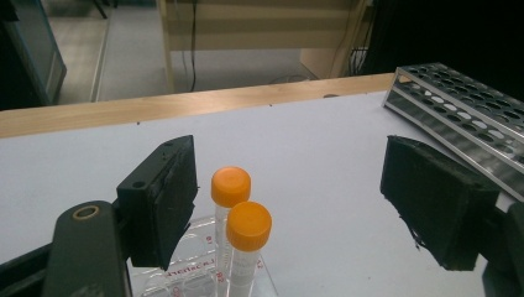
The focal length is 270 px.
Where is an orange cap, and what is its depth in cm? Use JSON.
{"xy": [247, 229], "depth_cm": 11.9}
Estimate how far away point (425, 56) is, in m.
1.168
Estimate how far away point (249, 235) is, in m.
0.117
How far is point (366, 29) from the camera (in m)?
1.622
